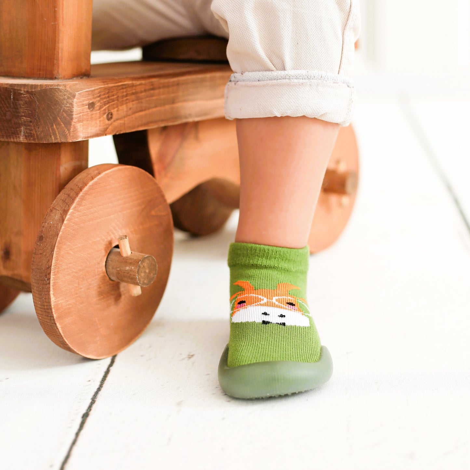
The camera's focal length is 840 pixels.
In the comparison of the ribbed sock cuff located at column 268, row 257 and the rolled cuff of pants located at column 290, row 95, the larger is the rolled cuff of pants.
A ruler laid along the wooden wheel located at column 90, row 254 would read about 123 mm.
